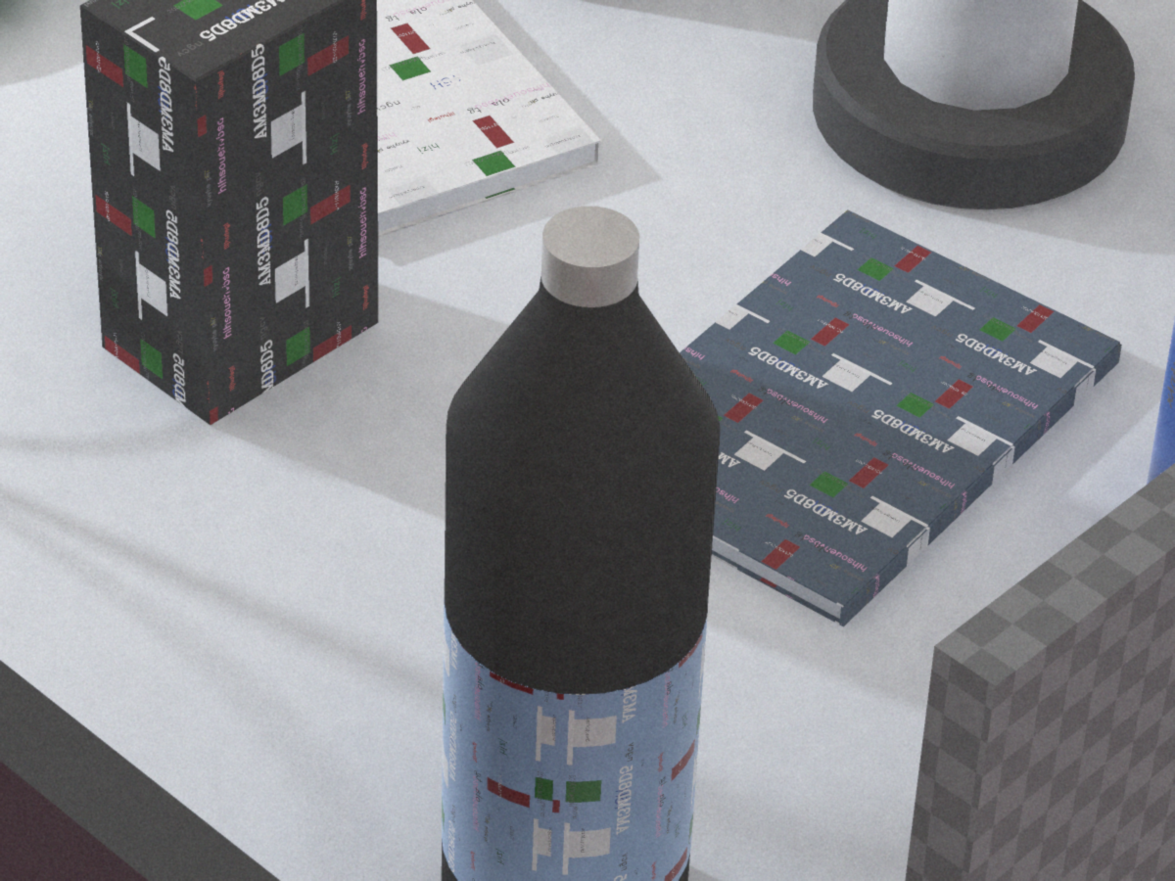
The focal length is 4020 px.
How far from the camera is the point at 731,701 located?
59.97 inches

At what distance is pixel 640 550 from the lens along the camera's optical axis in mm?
1269

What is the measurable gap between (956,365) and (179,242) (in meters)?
0.325

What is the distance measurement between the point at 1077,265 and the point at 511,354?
0.524 metres

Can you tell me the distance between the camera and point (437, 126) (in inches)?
69.32

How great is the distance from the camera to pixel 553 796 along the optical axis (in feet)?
4.394

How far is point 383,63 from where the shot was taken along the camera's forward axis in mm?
1794

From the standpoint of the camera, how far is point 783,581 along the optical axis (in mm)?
1566

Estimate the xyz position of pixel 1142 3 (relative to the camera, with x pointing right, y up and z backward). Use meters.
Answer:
(0.258, 0.203, -1.869)

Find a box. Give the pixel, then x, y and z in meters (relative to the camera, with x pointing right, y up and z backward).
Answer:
(232, 188), at (-0.138, 0.098, -1.562)

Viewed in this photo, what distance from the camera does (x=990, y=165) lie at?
1.730 metres

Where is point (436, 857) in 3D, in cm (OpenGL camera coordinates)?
(-5.5, -15.1, -146.0)

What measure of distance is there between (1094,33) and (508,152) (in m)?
0.269

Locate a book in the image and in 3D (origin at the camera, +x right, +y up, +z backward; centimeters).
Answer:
(874,407), at (11.7, 1.3, -163.5)

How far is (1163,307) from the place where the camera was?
1705mm

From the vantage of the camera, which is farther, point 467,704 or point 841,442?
point 841,442

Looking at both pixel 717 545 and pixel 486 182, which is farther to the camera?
pixel 486 182

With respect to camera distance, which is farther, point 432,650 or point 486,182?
point 486,182

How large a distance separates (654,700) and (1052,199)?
1.674ft
